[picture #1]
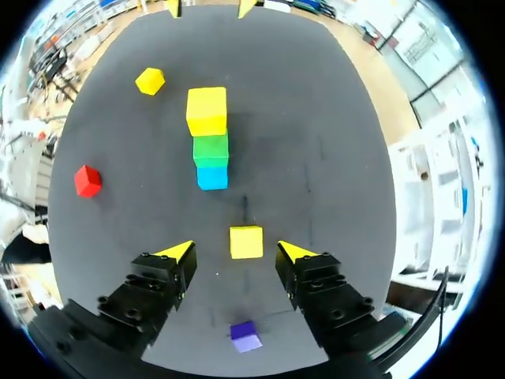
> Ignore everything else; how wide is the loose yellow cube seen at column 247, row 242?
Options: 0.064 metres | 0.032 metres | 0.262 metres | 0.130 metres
0.032 metres
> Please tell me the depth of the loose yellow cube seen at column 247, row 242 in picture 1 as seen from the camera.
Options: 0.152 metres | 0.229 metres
0.152 metres
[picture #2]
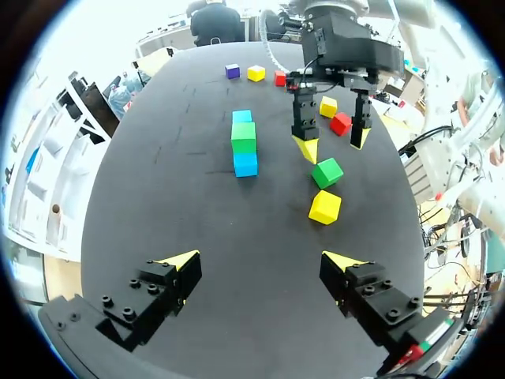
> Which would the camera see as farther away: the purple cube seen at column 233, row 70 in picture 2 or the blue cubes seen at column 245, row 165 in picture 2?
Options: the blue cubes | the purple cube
the purple cube
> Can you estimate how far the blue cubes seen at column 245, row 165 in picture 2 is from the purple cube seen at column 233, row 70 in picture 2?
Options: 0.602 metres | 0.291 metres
0.291 metres
